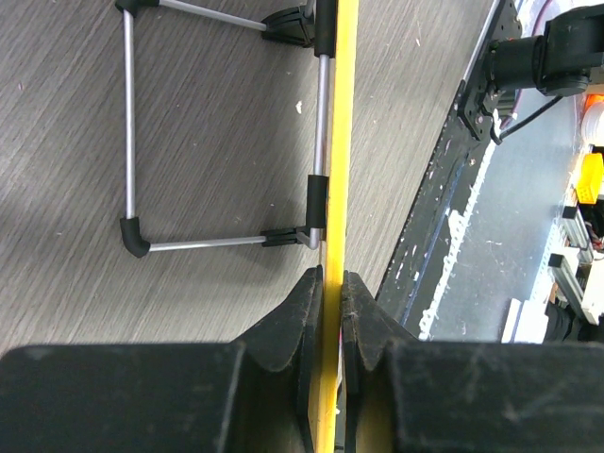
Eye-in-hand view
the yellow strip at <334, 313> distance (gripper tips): 2.0 inches
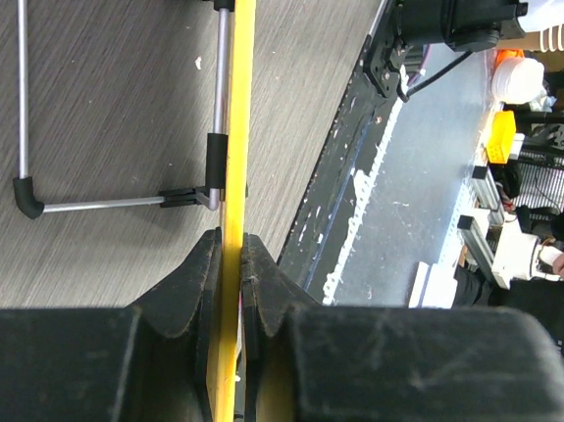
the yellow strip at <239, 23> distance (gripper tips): 2.8 inches
